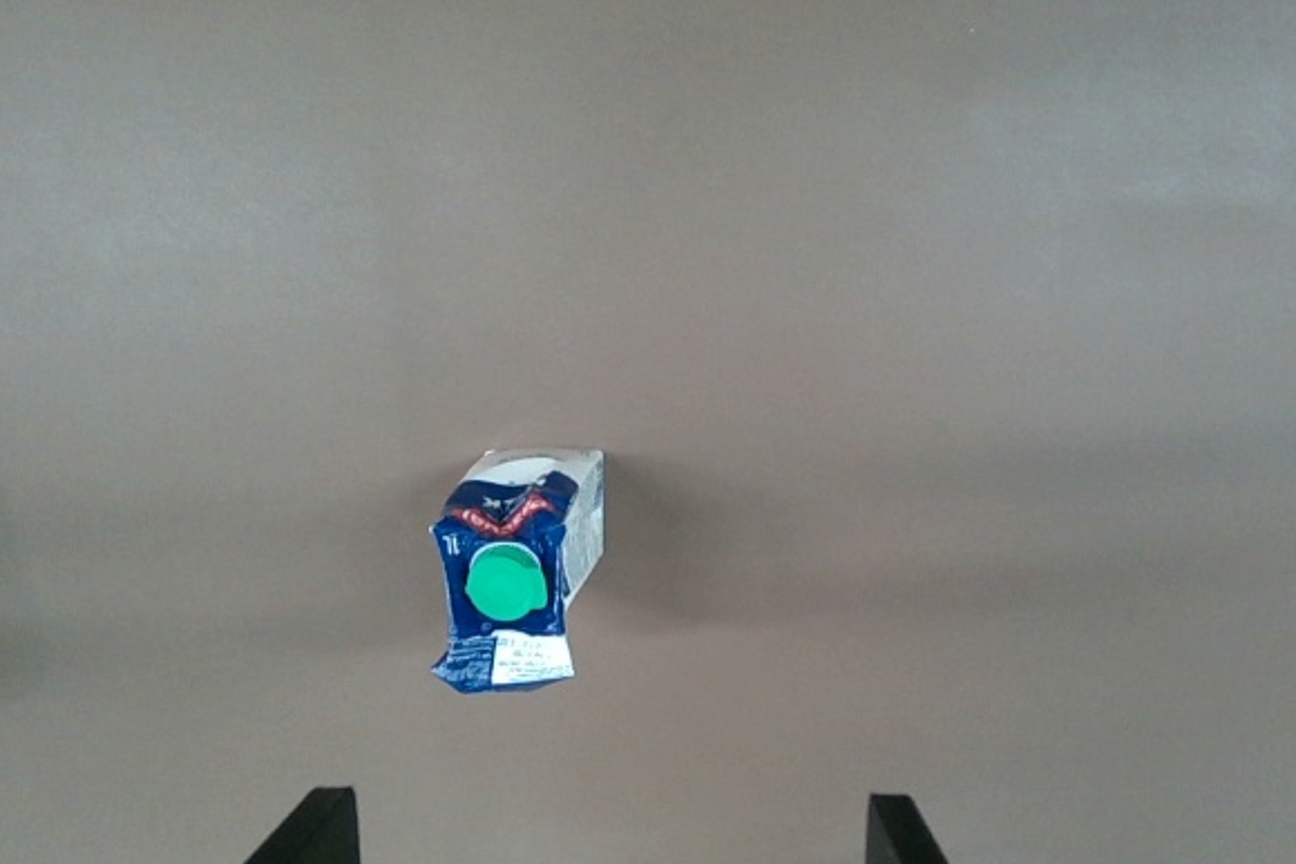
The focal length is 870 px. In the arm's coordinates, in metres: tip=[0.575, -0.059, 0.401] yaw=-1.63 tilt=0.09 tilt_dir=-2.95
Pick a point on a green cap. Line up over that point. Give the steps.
Green cap: at (506, 586)
Where the gripper would land: (640, 468)
Error right in the image ≈ -0.056 m
Error up in the image ≈ -0.018 m
Image right, in the arm's axes = (cos(yaw), sin(yaw)) = (cos(-1.63), sin(-1.63)) = (-0.059, -0.998)
Image up, in the arm's axes = (-sin(yaw), cos(yaw)) = (0.998, -0.059)
Move = error right × image right + error up × image up = -0.056 × (-0.059, -0.998) + (-0.018) × (0.998, -0.059) = (-0.015, 0.057) m
New position = tip + move = (0.575, -0.059) + (-0.015, 0.057) = (0.560, -0.002) m
Length of the move = √((-0.015)² + 0.057²) = 0.059 m
Already lined up (within 0.02 m)? 0.059 ≥ 0.02, so no
